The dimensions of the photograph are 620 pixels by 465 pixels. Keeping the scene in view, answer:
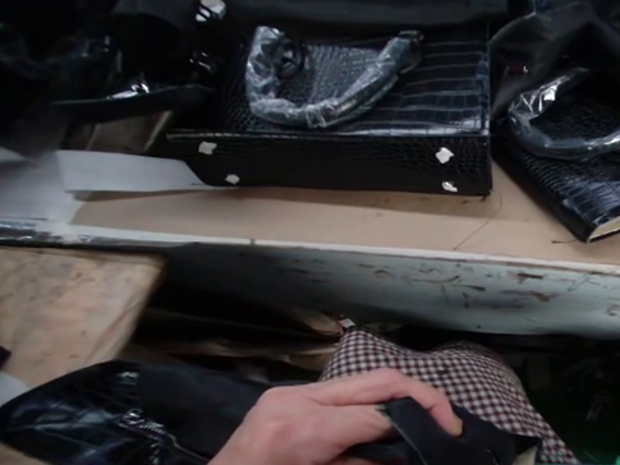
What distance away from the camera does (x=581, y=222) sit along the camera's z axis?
0.263 metres

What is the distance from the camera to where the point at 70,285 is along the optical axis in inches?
18.08

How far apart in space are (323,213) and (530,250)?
19.2 cm

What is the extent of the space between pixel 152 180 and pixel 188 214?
45mm

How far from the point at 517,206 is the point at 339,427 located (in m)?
0.281

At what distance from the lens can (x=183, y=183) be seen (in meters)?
0.433

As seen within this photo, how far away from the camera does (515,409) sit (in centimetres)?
32.7

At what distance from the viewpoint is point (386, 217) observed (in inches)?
14.58

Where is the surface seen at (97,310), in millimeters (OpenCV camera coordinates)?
(-177, 96, 427)

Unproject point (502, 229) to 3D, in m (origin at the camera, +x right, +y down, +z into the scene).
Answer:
(0.157, -0.009, 0.317)

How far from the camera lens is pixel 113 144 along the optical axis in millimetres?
533

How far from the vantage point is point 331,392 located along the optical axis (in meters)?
0.173

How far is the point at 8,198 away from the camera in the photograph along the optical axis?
527mm

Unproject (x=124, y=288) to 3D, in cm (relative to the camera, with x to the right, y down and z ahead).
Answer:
(-15.8, 7.2, 43.7)

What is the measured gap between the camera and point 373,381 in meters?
0.173

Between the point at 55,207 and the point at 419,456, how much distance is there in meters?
0.460
